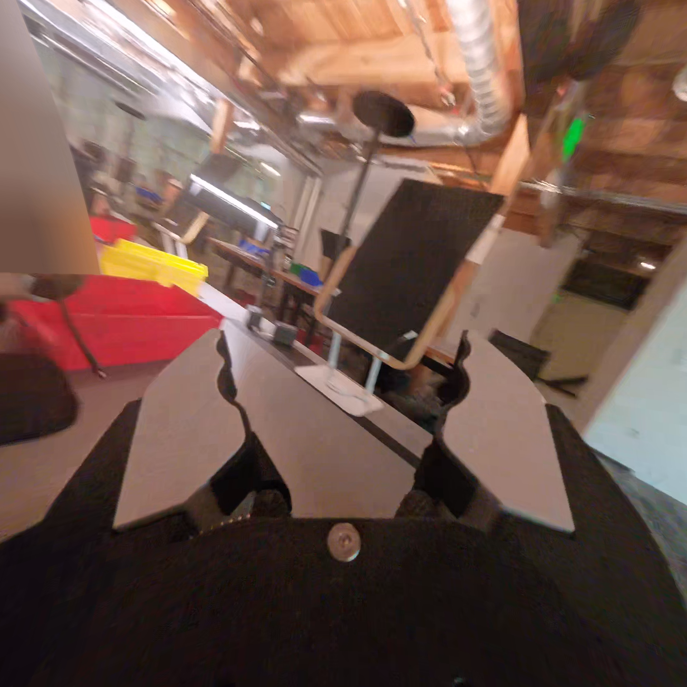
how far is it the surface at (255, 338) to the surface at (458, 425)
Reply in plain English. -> My estimate is 88.9 centimetres.
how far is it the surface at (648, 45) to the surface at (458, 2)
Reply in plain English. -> My estimate is 157.2 centimetres.
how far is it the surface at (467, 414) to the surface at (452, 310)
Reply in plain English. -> My estimate is 296.5 centimetres.
